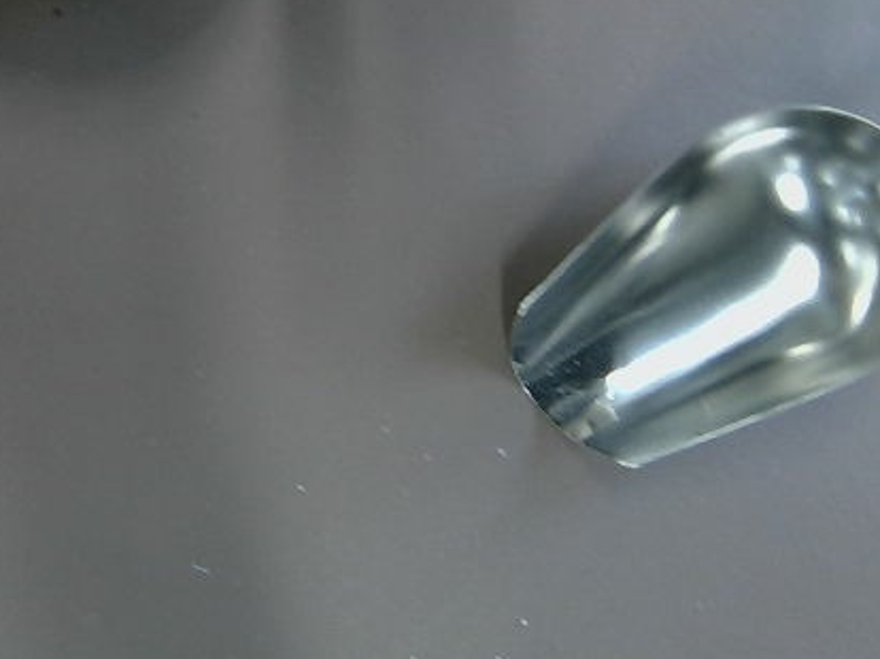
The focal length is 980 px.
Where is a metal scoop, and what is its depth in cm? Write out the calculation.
Pixel: (779, 260)
Opposite edges: (714, 134), (819, 394)
Size in pixels = sqrt((819 - 714)^2 + (394 - 134)^2) = 280 px
True size: about 9.7 cm
Depth = focal length * true size / size in pixels = 980 * 9.7 / 280 = 34.0 cm
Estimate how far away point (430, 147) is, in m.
0.37
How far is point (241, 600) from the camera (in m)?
0.36
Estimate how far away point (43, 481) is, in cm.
36.4
